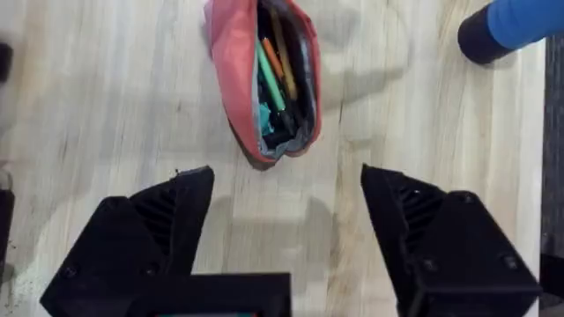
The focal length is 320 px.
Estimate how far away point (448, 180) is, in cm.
45.4
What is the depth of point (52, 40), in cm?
39.1
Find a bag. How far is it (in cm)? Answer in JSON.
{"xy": [275, 118], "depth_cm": 39.3}
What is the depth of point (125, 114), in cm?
39.7
